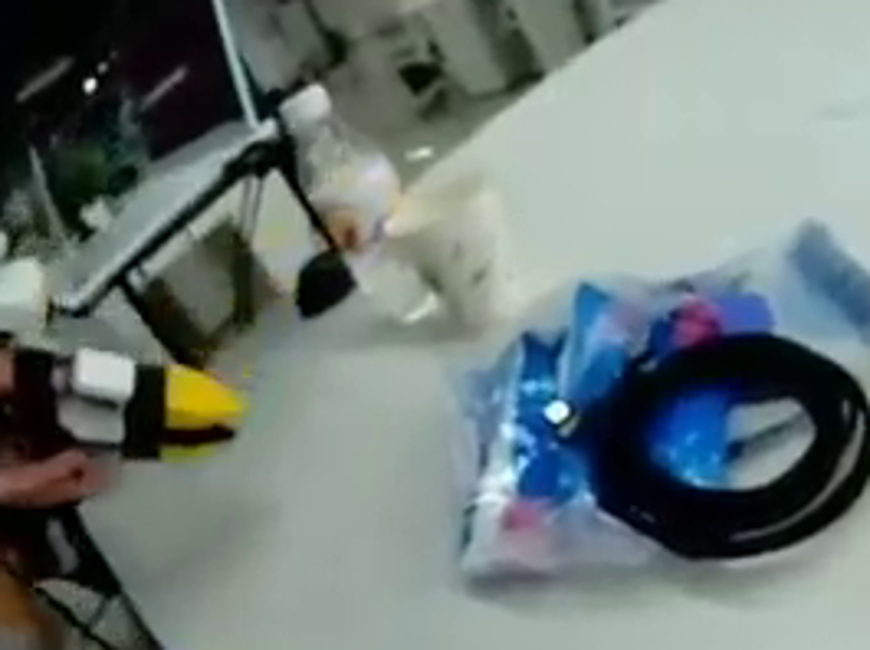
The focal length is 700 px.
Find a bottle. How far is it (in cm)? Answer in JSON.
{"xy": [349, 175], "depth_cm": 42.5}
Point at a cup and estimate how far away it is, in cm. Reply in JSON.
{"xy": [444, 228], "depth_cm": 39.3}
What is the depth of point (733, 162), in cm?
48.1
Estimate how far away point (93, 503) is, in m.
0.499
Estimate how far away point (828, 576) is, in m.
0.214
